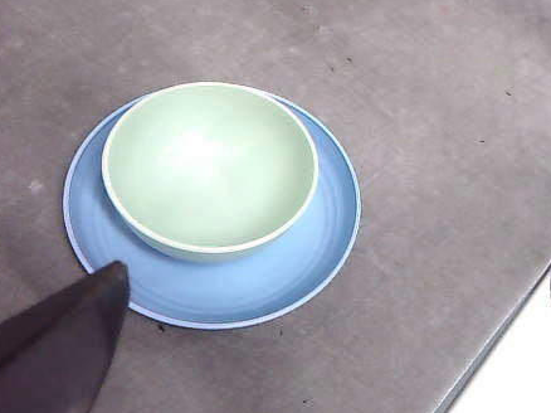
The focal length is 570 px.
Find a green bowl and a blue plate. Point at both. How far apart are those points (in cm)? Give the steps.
Green bowl: pixel (211, 166), depth ≈ 43.4 cm
Blue plate: pixel (248, 290), depth ≈ 38.2 cm
Offset across the image ≈ 8.8 cm
Depth offset = 43.4 − 38.2 = 5.2 cm
Distance = √(offset across the image² + depth offset²) = √(8.8² + 5.2²) = 10.2 cm
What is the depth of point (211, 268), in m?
0.385
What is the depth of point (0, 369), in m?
0.082
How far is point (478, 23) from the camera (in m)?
0.646
